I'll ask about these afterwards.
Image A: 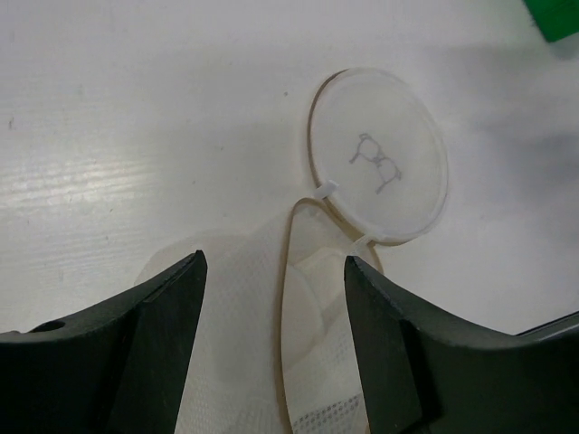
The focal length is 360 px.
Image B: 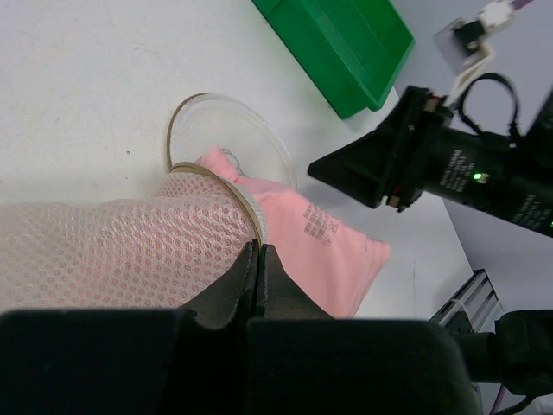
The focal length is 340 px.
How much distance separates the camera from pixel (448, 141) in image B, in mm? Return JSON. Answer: {"estimate_mm": 260}
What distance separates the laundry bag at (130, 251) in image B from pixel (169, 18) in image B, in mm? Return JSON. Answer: {"estimate_mm": 288}
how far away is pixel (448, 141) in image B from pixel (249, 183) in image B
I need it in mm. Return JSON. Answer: {"estimate_mm": 174}
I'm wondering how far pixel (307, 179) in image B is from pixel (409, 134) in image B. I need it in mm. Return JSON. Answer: {"estimate_mm": 168}
